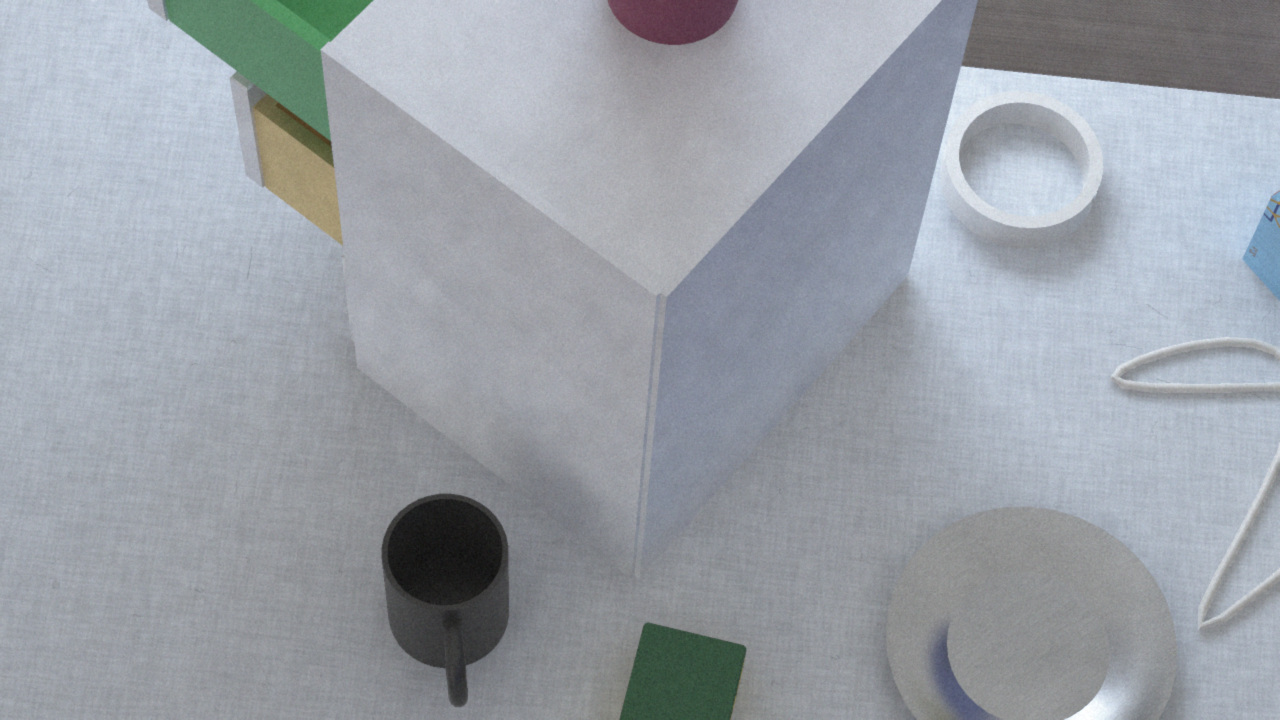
(1) Is the spot at (597, 109) less than 0.6 meters out from the lens?
1. Yes
2. No
Solution: 2
(2) What distance separates the mug seen at (447, 570) from the camera?
1. 2.87 meters
2. 0.86 meters
3. 0.47 meters
4. 1.57 meters
Solution: 4
(3) Camera-to-spot at (670, 563) range?
1. 3.15 meters
2. 6.29 meters
3. 1.58 meters
Solution: 3
